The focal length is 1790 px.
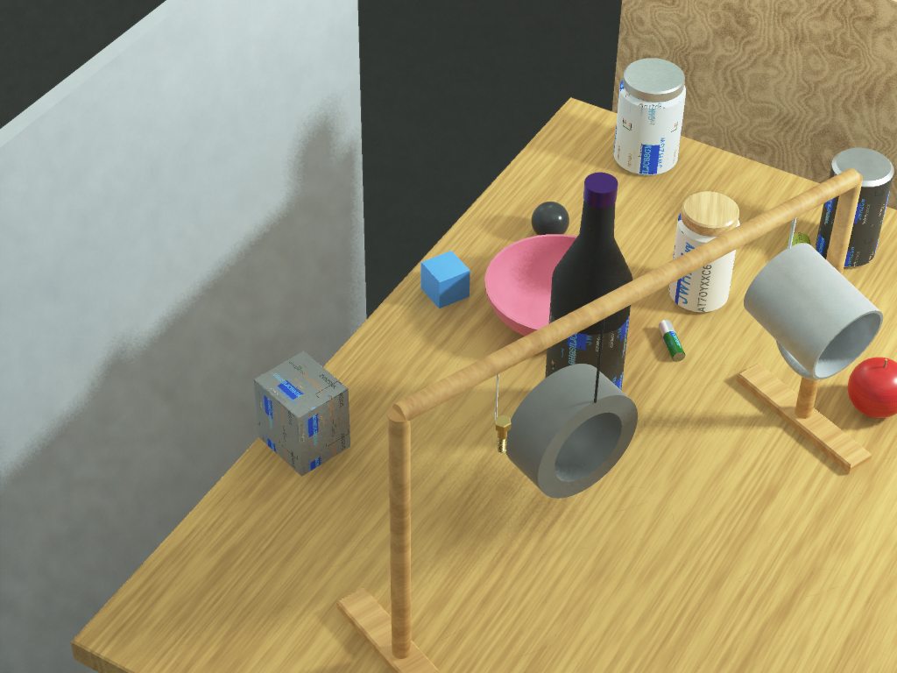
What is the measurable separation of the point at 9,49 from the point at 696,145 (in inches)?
73.31

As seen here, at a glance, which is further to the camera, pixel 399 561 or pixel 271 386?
pixel 271 386

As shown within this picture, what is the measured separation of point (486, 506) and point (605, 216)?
1.020 feet

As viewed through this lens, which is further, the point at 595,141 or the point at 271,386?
the point at 595,141

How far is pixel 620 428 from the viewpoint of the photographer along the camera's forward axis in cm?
159.0

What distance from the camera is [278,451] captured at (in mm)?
1753

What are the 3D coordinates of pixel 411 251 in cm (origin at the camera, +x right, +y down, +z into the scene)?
(-6.5, -14.7, 310.9)

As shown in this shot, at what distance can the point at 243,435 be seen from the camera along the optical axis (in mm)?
2465

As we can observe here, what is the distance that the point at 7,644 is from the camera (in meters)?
2.12

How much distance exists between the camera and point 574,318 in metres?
1.44

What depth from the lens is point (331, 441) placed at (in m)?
1.74

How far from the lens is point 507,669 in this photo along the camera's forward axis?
62.03 inches

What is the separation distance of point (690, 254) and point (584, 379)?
0.487ft

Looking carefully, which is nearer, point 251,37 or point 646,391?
point 646,391

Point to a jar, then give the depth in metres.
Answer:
(695, 231), 1.843 metres

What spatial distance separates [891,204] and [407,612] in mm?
1012

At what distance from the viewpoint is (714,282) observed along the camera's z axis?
6.175 feet

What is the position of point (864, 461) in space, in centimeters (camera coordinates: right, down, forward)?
(40.8, 12.3, 175.3)
